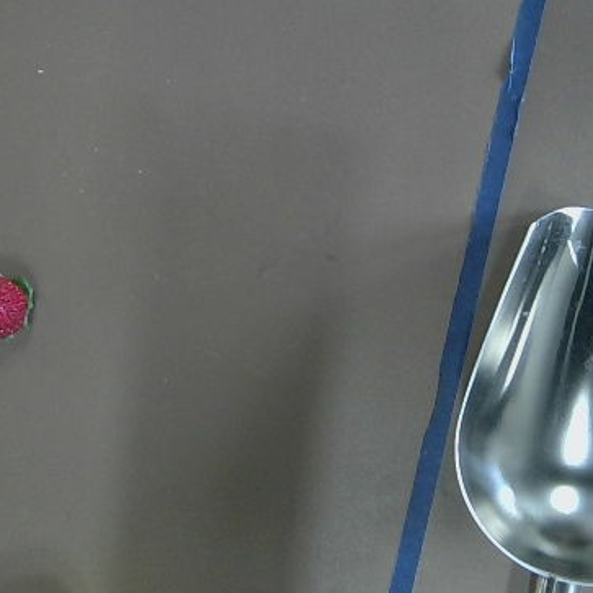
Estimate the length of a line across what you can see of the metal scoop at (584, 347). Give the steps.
True span: about 15.0 cm
Endpoints: (584, 208), (584, 585)
Span in the image = 585 - 208 = 377 px
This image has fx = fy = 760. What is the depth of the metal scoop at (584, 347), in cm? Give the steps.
Depth = focal length * true span / span in the image = 760 * 15.0 / 377 = 30.2 cm
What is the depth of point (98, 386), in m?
0.355
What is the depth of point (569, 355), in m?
0.312
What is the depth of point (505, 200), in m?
0.329
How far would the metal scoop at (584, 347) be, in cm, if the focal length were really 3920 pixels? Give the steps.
Depth = focal length * true span / span in the image = 3920 * 15.0 / 377 = 156.0 cm
